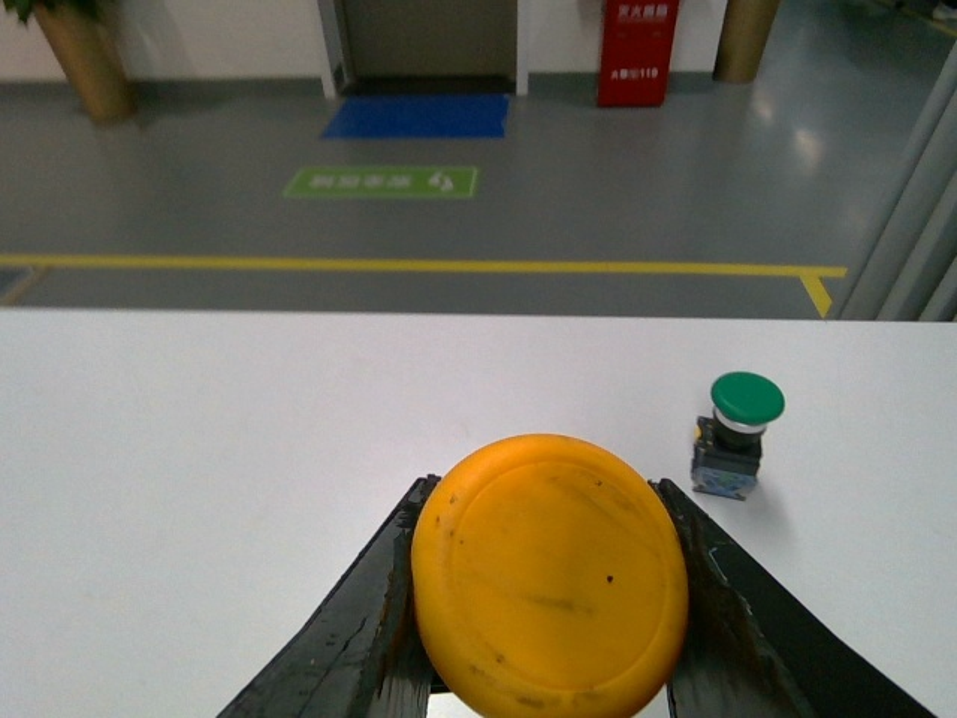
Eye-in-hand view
> Quick one: tapping the green button at (745, 397) to move it farther from the yellow button at (549, 576). right or left side, as seen in the image?
Left
> To bring the camera into contact with one of the yellow button at (549, 576) or the green button at (745, 397), which needs less travel?
The yellow button
> If the photo were cut along a vertical line running between the yellow button at (549, 576) and the green button at (745, 397), which piece would hold the yellow button at (549, 576), the right or left one?
Left
> Pulled directly away from the camera, would the yellow button at (549, 576) lead the way ahead of the green button at (745, 397)?
No
